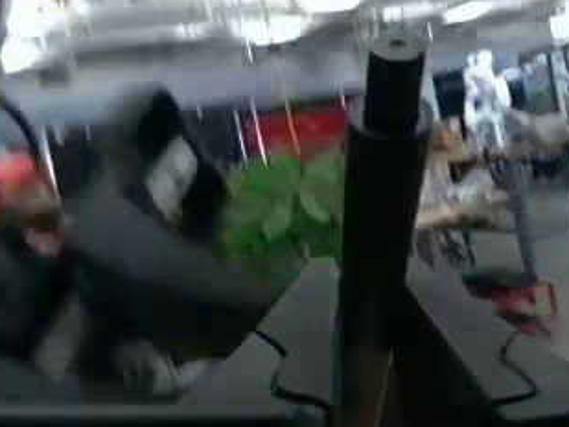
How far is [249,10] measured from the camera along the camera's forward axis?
15.238ft

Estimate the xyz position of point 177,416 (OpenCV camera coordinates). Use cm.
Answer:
(-0.6, 1.2, 3.5)

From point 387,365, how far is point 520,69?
5.21 metres

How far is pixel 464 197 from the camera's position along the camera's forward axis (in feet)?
10.29

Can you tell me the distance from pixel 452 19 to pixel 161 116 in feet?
16.40

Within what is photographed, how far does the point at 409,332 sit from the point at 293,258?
17.50 inches

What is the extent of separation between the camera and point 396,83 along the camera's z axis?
0.233 ft

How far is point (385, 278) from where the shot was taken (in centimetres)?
8.9

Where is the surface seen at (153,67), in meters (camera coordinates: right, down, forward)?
(-1.023, -1.149, 4.637)

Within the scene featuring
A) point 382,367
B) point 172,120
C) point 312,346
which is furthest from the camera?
point 172,120

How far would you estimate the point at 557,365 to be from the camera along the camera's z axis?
2.60 inches

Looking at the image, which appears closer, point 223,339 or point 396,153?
point 396,153

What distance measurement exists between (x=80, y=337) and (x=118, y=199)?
0.134 feet

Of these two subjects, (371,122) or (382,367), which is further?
(382,367)

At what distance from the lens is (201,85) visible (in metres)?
4.70

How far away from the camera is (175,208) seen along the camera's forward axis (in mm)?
223

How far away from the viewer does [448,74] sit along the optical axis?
4.78 meters

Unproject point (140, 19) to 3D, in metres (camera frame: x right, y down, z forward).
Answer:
(-1.107, -1.498, 4.539)

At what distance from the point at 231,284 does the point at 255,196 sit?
14.97 inches

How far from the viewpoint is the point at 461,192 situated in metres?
3.20

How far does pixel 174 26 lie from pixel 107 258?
473.5cm

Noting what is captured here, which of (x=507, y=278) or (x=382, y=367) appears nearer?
(x=382, y=367)

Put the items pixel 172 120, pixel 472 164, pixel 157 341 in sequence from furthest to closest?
pixel 472 164 > pixel 172 120 > pixel 157 341
